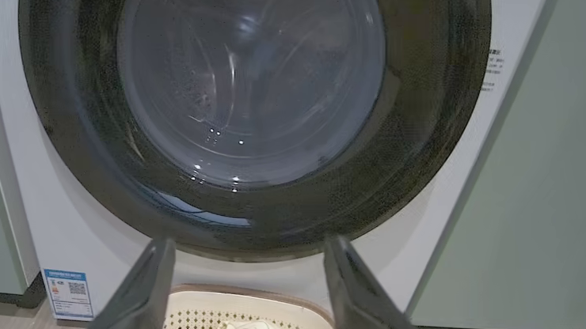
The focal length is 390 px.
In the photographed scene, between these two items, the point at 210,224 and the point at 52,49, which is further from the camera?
the point at 210,224

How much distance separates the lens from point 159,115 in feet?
1.59

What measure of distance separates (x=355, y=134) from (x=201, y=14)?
0.23 meters

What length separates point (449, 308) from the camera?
0.66m

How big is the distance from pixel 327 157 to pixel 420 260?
9.44 inches

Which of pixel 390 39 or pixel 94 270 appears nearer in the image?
pixel 390 39

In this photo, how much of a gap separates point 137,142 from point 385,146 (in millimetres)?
304

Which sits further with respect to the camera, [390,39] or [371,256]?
[371,256]

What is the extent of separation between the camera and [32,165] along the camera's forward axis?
0.48 metres

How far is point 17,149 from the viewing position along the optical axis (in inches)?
18.47

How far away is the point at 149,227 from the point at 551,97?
0.52 meters

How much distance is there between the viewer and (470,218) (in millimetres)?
568

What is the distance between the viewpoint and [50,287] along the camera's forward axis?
23.02 inches

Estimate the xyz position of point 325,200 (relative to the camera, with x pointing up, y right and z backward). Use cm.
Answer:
(-4.8, 4.1, -50.2)

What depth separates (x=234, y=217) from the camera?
50.7cm

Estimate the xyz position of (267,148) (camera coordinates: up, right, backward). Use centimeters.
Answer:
(2.0, -3.5, -51.2)

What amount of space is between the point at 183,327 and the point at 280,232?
0.25m

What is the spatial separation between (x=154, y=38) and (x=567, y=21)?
454mm

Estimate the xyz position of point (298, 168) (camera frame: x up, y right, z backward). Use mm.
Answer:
(-6, 6, -515)

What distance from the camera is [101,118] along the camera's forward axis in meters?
0.44

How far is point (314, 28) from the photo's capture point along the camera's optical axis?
1.454ft
